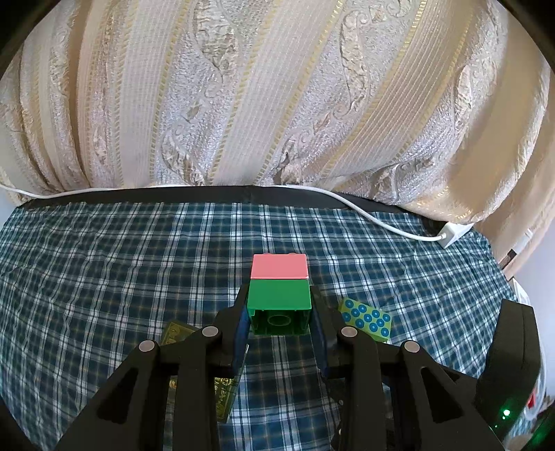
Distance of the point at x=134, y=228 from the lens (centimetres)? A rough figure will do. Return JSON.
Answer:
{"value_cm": 23}
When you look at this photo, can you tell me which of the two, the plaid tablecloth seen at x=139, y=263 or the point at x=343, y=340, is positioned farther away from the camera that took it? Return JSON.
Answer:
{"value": "plaid tablecloth seen at x=139, y=263"}
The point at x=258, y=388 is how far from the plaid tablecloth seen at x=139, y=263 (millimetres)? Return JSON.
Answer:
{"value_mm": 179}
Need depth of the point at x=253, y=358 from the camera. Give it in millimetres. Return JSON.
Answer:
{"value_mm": 162}
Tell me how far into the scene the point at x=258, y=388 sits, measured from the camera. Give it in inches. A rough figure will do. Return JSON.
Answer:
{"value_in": 6}
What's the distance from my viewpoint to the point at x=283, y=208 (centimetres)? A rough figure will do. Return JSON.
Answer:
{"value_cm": 31}
